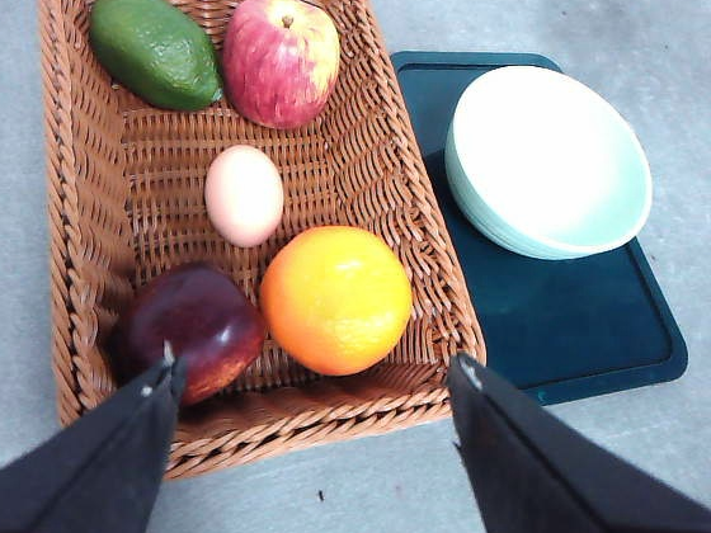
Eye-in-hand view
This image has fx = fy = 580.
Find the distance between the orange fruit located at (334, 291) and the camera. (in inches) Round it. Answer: About 11 inches
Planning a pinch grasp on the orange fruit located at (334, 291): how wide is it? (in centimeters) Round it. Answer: About 7 centimeters
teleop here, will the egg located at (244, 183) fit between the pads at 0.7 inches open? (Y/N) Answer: N
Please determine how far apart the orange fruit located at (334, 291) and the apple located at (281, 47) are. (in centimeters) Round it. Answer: About 14 centimeters
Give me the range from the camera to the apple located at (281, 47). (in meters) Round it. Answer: About 0.32 meters
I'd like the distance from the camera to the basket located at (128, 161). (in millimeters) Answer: About 341 millimeters
